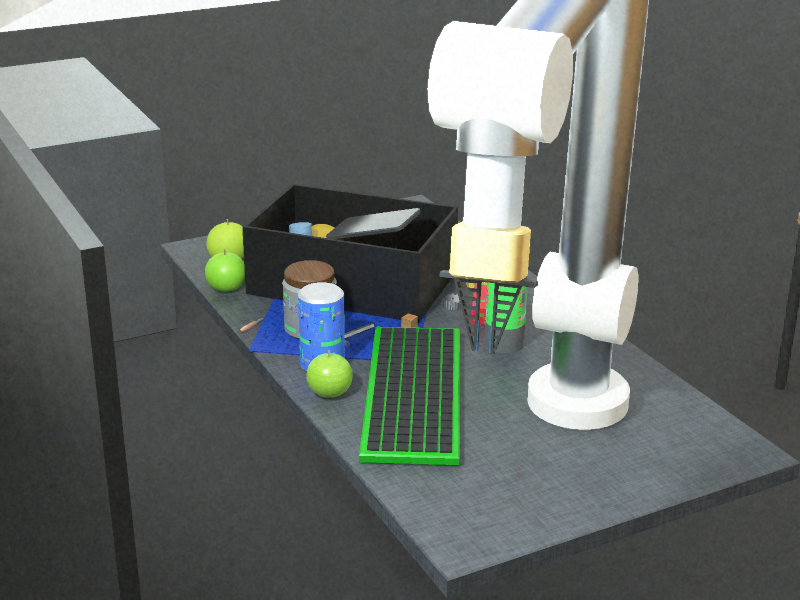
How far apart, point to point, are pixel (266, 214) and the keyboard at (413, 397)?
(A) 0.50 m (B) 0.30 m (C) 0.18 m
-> A
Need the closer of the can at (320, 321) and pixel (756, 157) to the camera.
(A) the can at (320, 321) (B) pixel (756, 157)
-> A
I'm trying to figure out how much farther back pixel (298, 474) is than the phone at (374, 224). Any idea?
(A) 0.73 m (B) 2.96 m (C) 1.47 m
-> A
